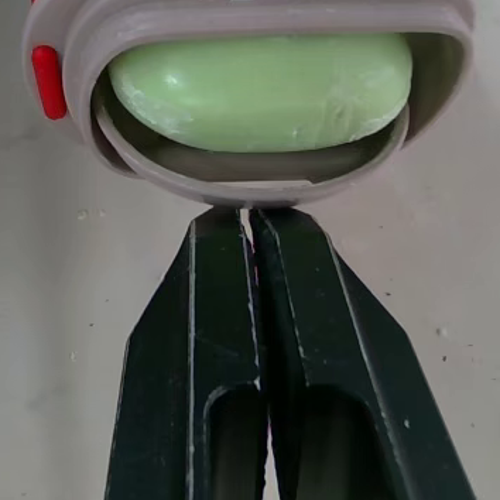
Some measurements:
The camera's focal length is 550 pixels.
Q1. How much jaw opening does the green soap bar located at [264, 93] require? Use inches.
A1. 0.6

